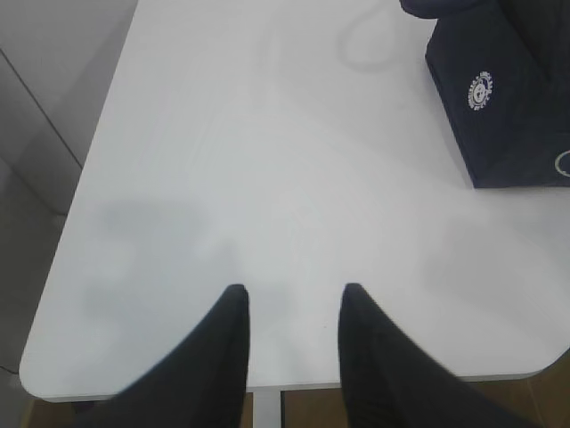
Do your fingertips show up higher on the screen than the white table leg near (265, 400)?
Yes

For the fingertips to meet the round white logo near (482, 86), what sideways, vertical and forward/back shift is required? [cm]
Right 18 cm; up 3 cm; forward 32 cm

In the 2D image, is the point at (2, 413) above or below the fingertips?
Below

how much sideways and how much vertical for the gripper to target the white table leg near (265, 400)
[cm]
Left 2 cm; down 19 cm

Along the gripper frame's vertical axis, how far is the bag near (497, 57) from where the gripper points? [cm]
Up 5 cm

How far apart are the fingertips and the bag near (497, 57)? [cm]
Roughly 35 cm

